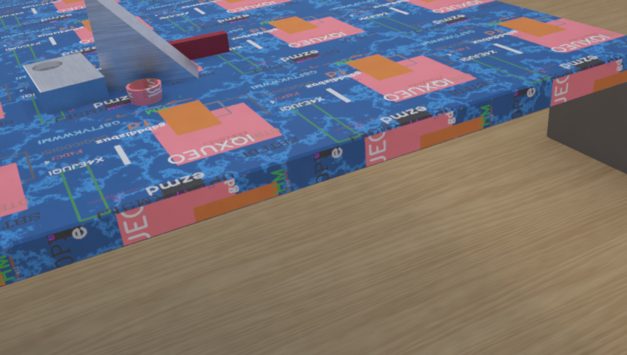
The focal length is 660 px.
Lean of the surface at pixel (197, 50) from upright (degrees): 0
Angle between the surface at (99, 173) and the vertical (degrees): 90
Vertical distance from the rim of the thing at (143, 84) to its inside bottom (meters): 0.012
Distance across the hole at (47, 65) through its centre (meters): 0.030
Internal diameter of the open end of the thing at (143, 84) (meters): 0.028
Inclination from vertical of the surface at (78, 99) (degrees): 0
